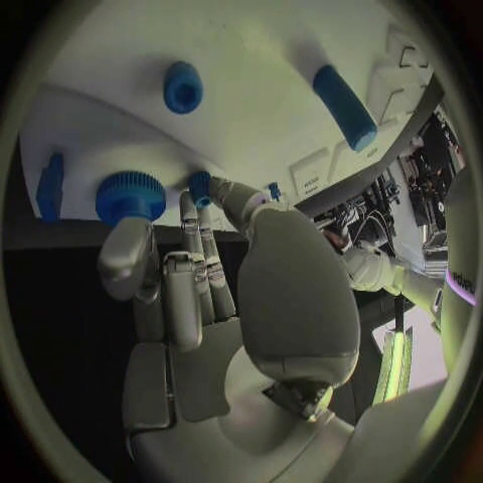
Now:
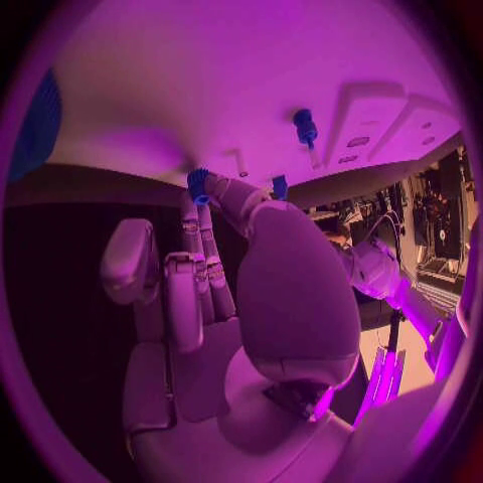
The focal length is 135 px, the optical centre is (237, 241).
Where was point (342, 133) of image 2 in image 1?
[298, 183]
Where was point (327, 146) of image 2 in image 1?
[294, 188]
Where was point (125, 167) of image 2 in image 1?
[178, 224]
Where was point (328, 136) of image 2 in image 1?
[292, 184]
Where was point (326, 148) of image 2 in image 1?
[294, 189]
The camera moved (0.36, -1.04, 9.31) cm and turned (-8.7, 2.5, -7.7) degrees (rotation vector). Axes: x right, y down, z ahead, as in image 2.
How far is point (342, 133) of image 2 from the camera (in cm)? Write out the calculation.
Match in image 1: (298, 183)
Lens distortion: too large to triangulate
Estimated depth: about 7.8 cm
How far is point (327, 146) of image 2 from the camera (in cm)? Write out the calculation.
Match in image 1: (294, 188)
Lens distortion: too large to triangulate
Estimated depth: about 10.9 cm
